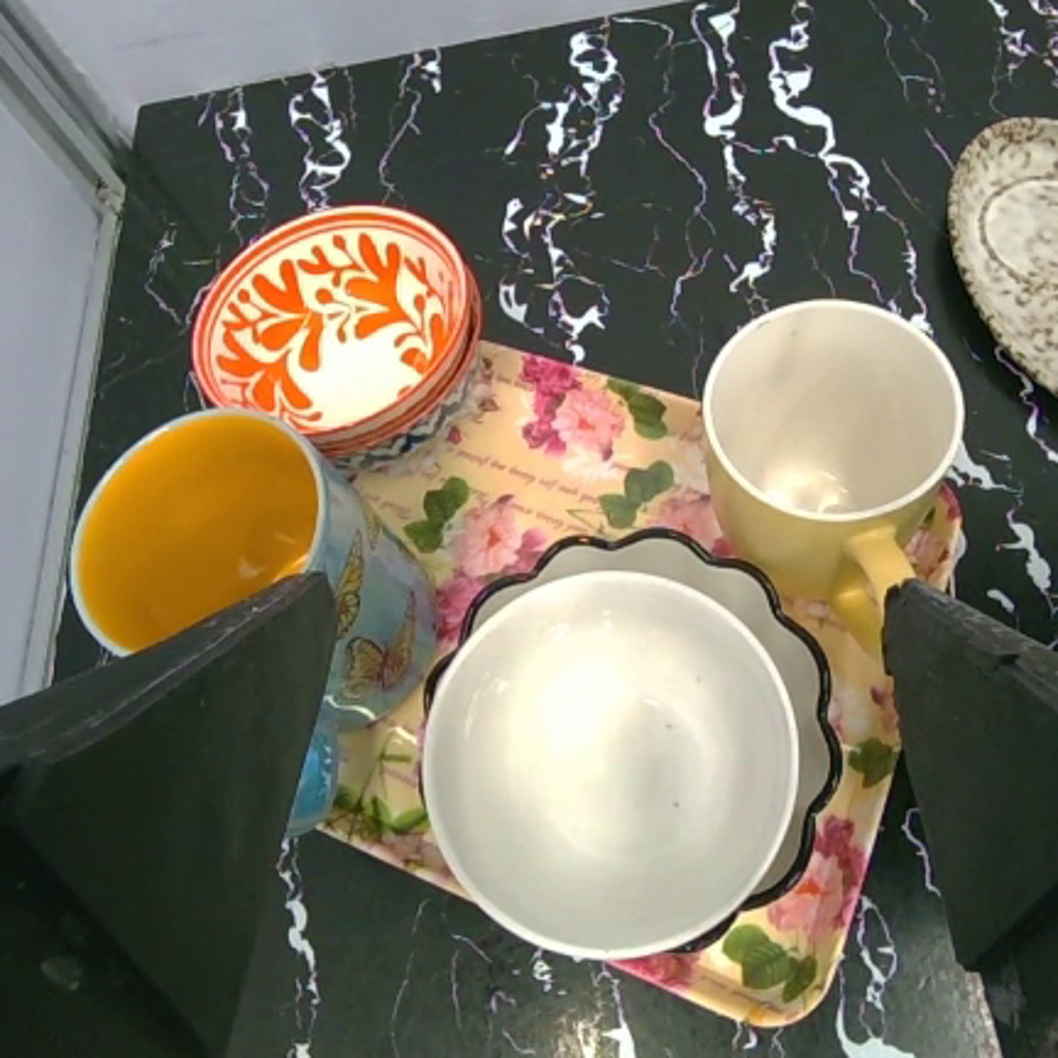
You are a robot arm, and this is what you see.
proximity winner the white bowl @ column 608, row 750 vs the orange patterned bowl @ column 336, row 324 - the white bowl
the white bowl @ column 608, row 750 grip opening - 11 cm
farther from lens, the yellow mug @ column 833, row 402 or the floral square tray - the floral square tray
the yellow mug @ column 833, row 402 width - 8 cm
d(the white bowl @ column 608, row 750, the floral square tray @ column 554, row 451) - 14 cm
